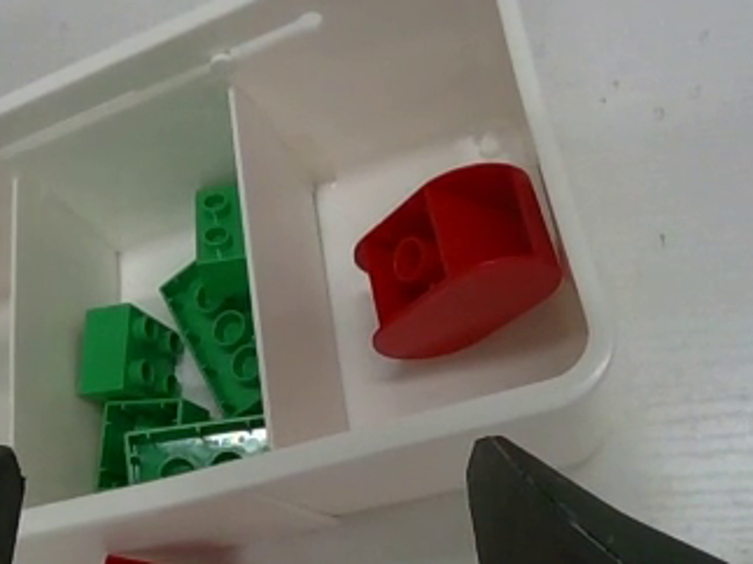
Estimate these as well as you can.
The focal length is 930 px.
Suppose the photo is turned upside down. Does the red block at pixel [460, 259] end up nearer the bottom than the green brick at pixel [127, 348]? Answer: yes
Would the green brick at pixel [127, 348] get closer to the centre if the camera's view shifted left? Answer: yes
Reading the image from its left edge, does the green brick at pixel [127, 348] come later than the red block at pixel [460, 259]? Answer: no
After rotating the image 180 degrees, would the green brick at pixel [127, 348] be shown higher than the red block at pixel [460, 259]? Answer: yes
